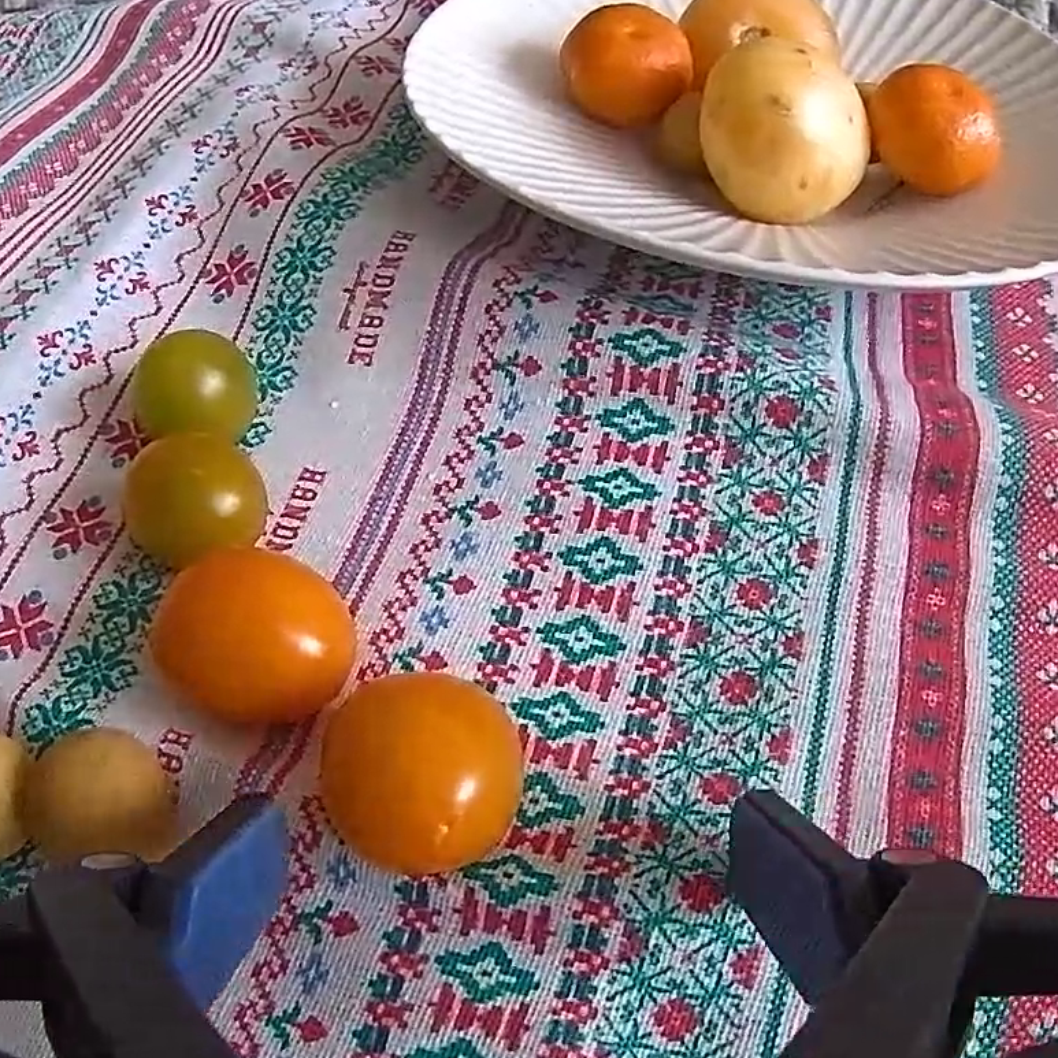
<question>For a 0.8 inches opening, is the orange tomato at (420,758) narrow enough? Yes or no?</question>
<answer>No.</answer>
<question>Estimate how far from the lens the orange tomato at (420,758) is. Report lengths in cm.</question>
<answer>15.2 centimetres.</answer>
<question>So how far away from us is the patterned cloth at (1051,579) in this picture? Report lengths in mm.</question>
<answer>191 millimetres.</answer>
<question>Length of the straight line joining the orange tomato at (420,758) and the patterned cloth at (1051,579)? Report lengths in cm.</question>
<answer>13.5 centimetres.</answer>
